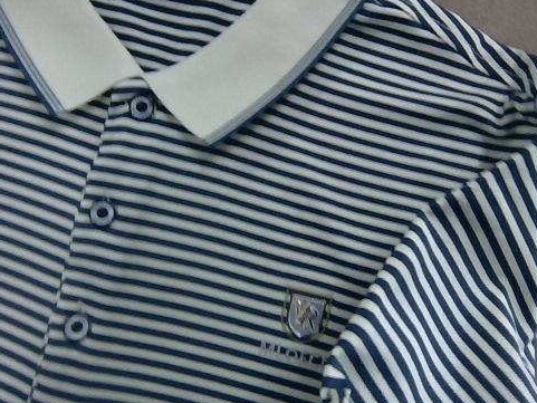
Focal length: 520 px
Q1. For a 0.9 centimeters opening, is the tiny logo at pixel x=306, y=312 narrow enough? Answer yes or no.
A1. No

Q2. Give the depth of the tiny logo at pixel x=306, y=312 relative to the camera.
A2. 22.5 centimeters

